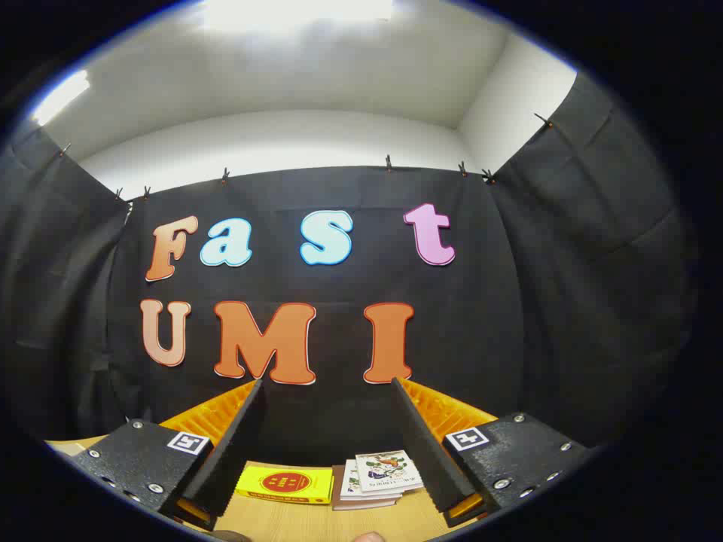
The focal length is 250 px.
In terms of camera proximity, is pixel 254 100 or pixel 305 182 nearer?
pixel 305 182

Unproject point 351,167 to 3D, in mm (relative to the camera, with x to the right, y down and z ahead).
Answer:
(-33, -572, 1096)

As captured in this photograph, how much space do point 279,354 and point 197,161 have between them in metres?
2.019

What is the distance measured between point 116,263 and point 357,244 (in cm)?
127.0

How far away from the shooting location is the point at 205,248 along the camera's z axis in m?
0.884

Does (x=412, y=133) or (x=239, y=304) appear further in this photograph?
(x=412, y=133)

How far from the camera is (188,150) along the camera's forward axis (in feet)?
5.324

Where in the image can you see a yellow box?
[284,483]

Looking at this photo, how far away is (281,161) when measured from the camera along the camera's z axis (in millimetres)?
1706

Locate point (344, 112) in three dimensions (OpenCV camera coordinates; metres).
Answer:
(-0.098, -1.902, 2.073)

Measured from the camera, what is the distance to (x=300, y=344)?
0.744 m

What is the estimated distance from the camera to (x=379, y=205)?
100.1cm

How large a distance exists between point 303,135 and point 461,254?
5.981 feet

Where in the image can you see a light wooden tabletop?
(288, 524)

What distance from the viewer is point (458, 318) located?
82.5 cm

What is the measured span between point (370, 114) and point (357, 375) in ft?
8.736

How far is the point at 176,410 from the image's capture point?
2.005 feet

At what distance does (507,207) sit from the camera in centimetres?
103.1

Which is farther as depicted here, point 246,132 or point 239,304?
point 246,132
